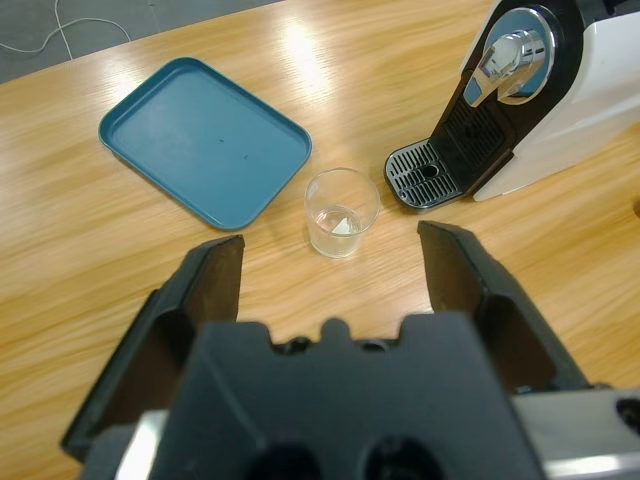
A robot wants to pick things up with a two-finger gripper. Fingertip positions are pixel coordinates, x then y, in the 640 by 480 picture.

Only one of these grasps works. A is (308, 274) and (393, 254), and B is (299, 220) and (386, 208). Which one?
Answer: B

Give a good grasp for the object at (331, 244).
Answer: [[299, 215], [384, 201]]

